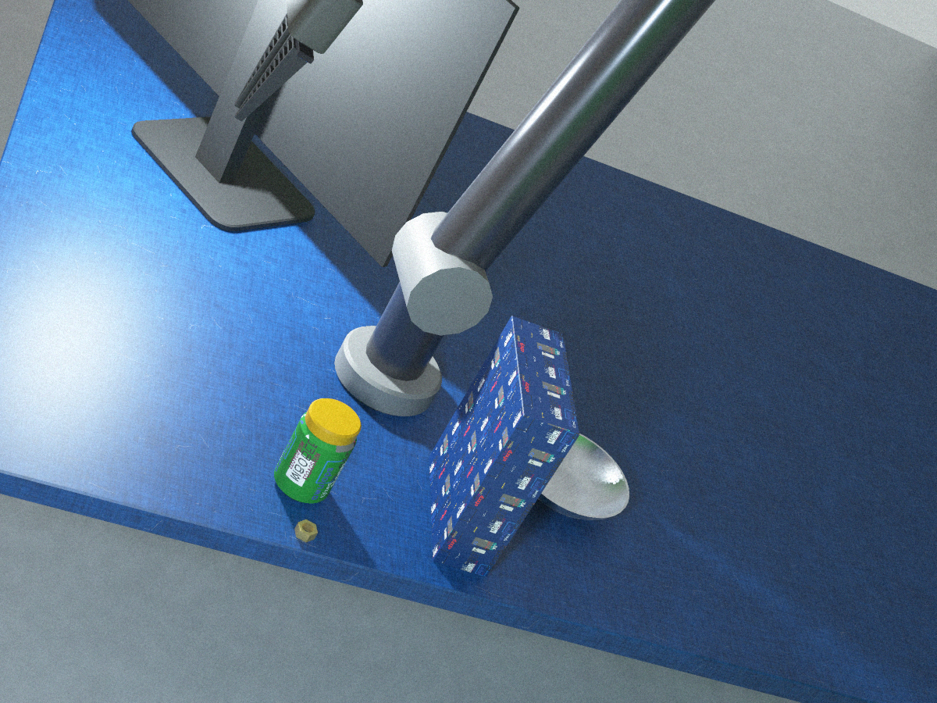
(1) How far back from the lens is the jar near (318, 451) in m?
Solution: about 1.47 meters
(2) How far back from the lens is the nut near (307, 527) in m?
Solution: about 1.48 meters
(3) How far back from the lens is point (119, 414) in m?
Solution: about 1.50 meters
